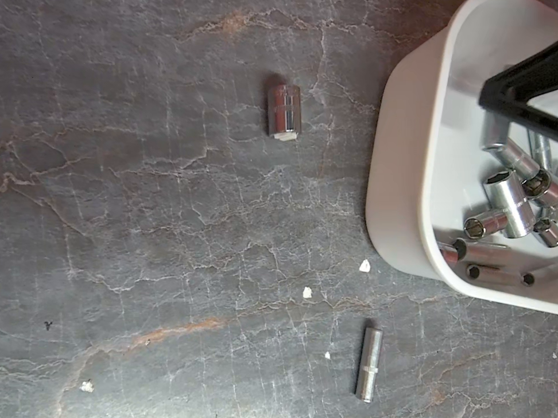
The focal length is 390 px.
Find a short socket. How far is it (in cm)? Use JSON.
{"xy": [502, 184], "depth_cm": 28.5}
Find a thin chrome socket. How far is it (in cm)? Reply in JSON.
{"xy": [371, 340], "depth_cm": 26.4}
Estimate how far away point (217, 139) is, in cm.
23.0
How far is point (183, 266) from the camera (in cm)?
22.6
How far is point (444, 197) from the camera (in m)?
0.287
